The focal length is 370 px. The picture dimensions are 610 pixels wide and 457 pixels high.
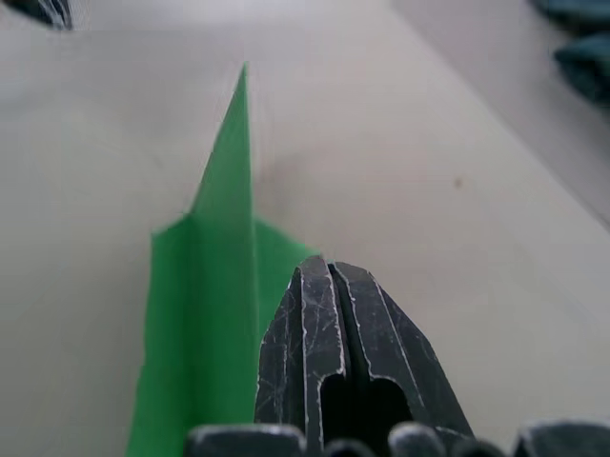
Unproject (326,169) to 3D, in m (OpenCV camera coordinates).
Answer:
(0.011, -0.030, 0.205)

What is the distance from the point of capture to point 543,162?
0.23 m

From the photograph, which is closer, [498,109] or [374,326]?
[374,326]

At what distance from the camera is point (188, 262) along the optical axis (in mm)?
165

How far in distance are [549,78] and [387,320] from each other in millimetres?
310

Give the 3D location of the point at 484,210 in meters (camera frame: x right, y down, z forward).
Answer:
(0.099, -0.008, 0.206)

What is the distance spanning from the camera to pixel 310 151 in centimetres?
21.0

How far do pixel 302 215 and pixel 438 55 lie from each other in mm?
187

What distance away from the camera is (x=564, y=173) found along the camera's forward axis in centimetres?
23.2

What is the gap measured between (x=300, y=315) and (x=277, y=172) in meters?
0.14

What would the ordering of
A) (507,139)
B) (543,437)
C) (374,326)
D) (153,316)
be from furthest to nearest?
(507,139), (153,316), (374,326), (543,437)

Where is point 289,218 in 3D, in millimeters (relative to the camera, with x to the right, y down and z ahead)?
(-8, -3, 186)

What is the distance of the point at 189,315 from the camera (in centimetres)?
15.0

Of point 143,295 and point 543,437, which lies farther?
point 143,295

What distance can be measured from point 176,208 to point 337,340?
0.454ft

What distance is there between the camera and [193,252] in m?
0.17

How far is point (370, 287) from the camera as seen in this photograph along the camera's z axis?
7.5cm

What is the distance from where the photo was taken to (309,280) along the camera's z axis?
3.05 inches

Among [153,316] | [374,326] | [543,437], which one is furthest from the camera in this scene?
[153,316]

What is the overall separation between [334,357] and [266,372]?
1.2 centimetres

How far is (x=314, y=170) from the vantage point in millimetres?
203

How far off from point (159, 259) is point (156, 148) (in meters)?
0.07
